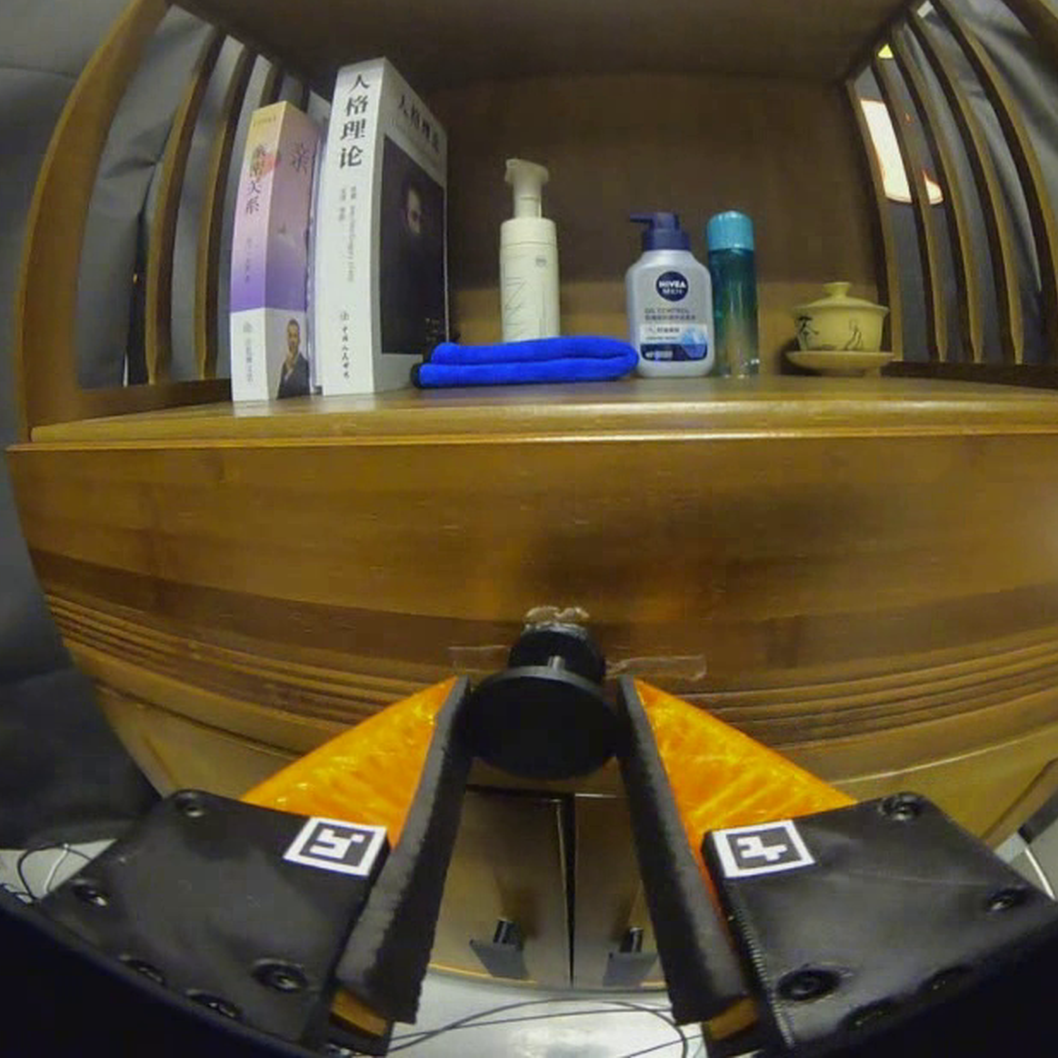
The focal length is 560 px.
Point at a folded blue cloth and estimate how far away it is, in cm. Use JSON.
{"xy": [529, 360], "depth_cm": 33.7}
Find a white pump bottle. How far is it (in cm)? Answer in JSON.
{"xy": [529, 257], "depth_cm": 37.8}
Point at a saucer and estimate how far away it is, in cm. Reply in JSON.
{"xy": [841, 363], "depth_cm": 38.1}
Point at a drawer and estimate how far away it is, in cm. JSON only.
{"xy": [617, 562], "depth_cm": 14.7}
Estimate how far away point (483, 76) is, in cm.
43.5
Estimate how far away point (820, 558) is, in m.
0.139
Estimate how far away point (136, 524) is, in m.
0.171
